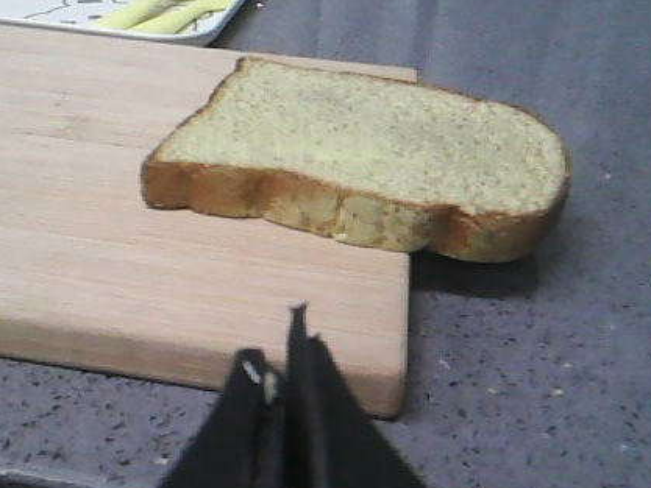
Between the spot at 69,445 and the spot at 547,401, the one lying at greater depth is the spot at 547,401.
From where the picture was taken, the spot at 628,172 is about 36.4cm away.
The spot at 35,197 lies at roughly 26.6cm from the camera.
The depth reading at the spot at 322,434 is 8.8cm.
